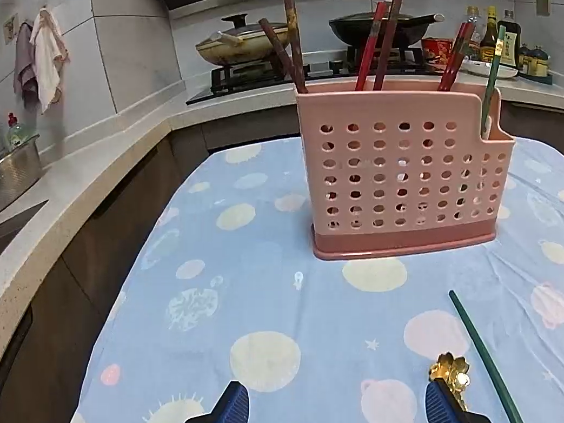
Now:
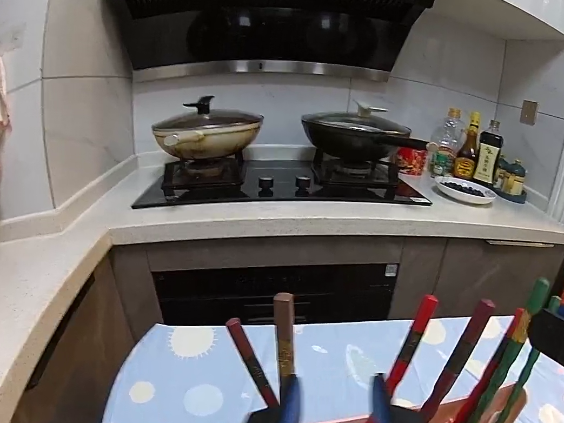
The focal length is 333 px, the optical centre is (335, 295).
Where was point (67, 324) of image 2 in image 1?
[134, 180]
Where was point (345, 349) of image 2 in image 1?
hidden
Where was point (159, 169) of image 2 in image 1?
[206, 84]
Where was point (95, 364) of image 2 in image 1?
hidden
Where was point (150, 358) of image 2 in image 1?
[206, 171]
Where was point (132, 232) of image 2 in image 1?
[188, 116]
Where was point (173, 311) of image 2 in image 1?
hidden
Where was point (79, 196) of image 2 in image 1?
[137, 105]
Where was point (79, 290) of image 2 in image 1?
[144, 155]
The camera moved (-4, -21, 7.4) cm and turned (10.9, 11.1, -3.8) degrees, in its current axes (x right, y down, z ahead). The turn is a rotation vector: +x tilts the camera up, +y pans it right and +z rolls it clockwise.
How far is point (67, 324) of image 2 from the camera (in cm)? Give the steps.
In image 1: (134, 180)
Lens distortion: too large to triangulate
Estimated depth ≈ 42.6 cm
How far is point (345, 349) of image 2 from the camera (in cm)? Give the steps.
In image 1: hidden, so can't triangulate
Estimated depth ≈ 44.1 cm
